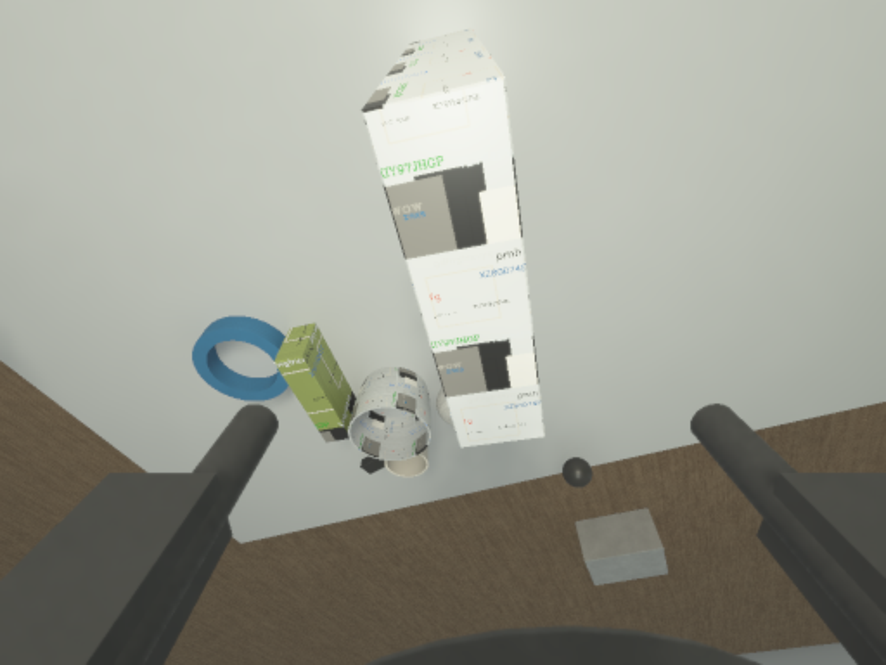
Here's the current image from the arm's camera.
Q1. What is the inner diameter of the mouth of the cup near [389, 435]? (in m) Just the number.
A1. 0.09

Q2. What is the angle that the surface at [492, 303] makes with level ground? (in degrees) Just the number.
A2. 0

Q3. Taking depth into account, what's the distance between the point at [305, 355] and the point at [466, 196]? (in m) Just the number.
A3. 0.33

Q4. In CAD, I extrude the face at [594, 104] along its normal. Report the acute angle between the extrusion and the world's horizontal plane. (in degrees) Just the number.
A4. 90

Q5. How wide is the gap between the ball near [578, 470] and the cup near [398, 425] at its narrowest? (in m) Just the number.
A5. 0.21

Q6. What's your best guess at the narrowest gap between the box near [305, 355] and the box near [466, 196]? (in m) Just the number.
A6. 0.17

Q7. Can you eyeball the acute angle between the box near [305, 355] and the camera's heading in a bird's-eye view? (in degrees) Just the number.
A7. 15

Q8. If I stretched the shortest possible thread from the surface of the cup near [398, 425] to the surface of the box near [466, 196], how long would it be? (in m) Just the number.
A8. 0.16

